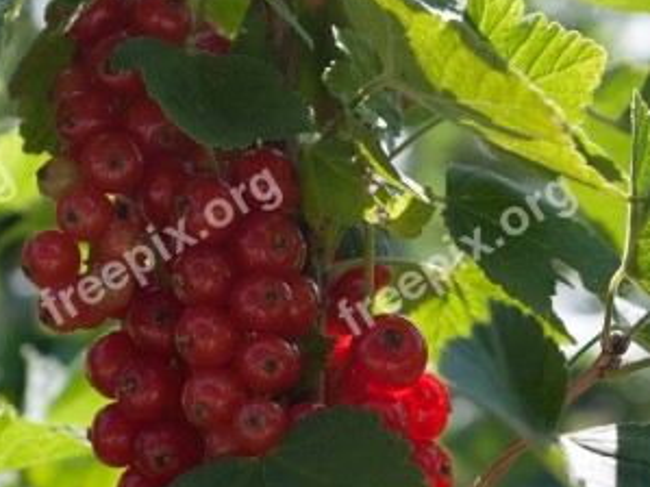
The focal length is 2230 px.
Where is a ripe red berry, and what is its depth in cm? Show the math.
Location: (388, 355)
Edge pixels: (348, 375), (422, 338)
Size in pixels = √((422 - 348)² + (375 - 338)²) = 83 px
Physical size ≈ 1.1 cm
Distance = focal length × physical size / size in pixels = 2230 × 1.1 / 83 = 29.6 cm
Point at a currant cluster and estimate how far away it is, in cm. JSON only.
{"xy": [168, 259], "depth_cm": 32.1}
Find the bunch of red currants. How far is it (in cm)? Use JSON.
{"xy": [225, 401], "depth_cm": 30.6}
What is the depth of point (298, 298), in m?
0.309
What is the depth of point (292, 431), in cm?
30.5
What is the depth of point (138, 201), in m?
0.326
